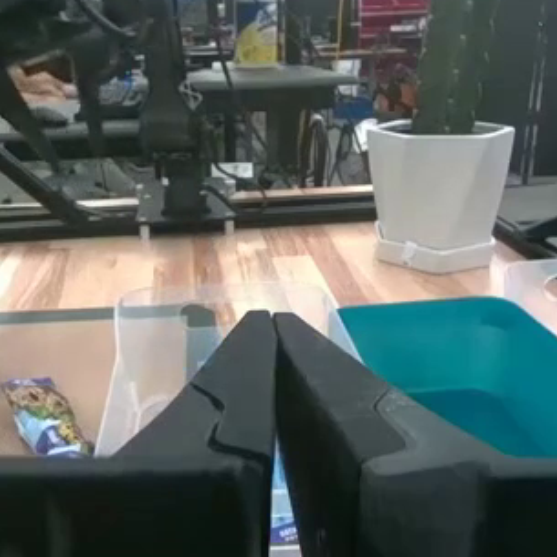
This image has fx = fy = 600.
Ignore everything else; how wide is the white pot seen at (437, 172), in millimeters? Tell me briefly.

About 125mm, judging by the image.

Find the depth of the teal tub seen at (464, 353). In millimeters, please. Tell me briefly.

The camera is 406mm from the teal tub seen at (464, 353).

